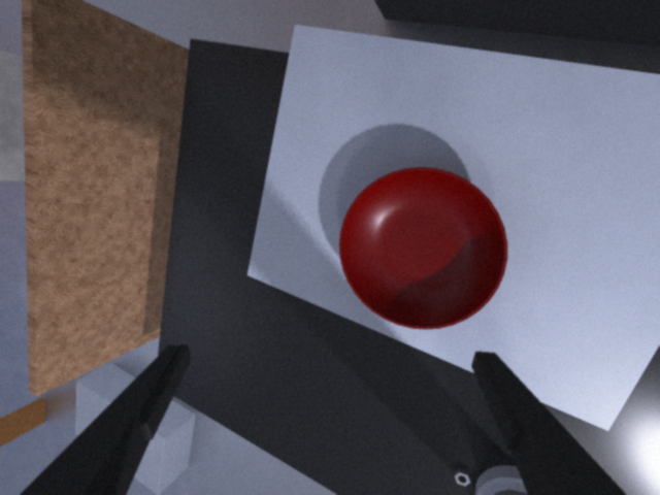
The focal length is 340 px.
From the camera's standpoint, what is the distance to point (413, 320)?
1.271 feet

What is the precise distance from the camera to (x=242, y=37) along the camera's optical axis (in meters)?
1.323

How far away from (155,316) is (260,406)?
36.4cm

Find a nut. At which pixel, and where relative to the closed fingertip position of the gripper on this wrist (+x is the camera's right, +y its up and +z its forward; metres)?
[462, 480], offset (0.166, -0.251, 0.302)

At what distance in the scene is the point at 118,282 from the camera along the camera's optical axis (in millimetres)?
647

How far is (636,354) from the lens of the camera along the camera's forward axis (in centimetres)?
34.0

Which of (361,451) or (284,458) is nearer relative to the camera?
(361,451)

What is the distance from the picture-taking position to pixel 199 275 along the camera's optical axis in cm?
54.9

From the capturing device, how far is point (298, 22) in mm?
1228

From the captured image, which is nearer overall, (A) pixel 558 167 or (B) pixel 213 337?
(A) pixel 558 167

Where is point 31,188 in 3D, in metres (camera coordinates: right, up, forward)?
(-0.415, 0.082, 0.478)

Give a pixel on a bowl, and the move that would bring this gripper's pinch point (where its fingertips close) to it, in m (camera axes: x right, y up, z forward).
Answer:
(423, 248), offset (0.108, 0.040, 0.270)

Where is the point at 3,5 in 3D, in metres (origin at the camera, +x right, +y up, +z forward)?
(-1.742, 1.290, 1.835)

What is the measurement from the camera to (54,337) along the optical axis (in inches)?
22.39

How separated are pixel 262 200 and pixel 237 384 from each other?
0.994 ft

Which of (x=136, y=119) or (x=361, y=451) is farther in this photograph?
(x=136, y=119)

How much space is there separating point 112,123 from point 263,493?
1.832 metres

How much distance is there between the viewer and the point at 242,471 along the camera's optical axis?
173.7cm

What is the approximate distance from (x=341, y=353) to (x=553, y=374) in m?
0.247
